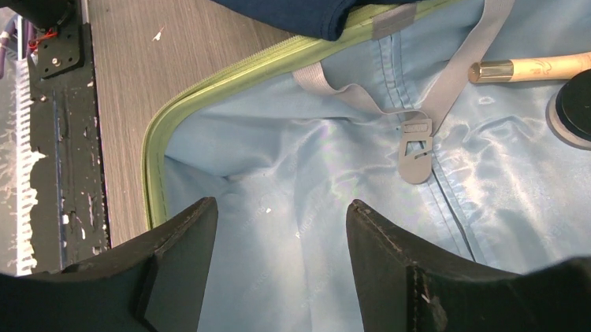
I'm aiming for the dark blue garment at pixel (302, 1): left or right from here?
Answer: The dark blue garment is positioned to the gripper's right.
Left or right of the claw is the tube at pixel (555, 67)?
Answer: The lateral correction needed for the tube at pixel (555, 67) is to the right.
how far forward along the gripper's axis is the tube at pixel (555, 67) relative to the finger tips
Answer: The forward offset of the tube at pixel (555, 67) from the gripper's fingertips along the gripper's axis is 15.8 centimeters.
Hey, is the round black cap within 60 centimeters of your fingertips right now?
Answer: Yes
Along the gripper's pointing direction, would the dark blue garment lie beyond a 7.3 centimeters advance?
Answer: Yes
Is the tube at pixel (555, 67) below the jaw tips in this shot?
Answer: No.
